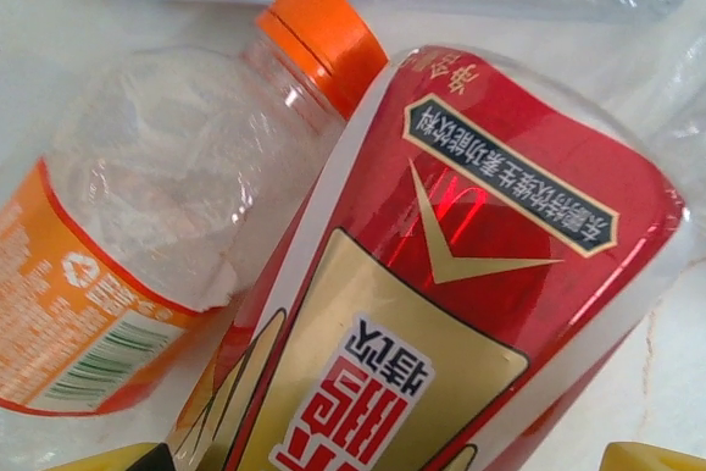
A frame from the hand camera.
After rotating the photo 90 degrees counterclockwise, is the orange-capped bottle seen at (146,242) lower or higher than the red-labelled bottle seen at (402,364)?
lower

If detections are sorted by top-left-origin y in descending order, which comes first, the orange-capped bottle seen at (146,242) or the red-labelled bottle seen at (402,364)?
the red-labelled bottle

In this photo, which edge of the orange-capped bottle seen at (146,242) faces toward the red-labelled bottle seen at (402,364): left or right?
right

